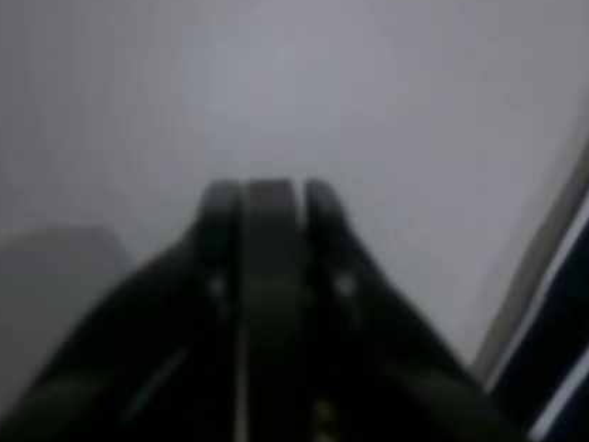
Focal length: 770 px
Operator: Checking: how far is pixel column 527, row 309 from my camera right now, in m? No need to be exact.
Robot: 0.17 m.
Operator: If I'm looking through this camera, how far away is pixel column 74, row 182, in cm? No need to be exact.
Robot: 16 cm.
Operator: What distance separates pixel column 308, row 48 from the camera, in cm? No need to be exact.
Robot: 17 cm.
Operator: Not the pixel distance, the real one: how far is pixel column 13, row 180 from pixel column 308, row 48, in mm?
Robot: 69 mm.
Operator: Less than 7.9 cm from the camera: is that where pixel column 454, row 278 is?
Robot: No.
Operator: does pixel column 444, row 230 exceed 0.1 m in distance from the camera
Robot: Yes.
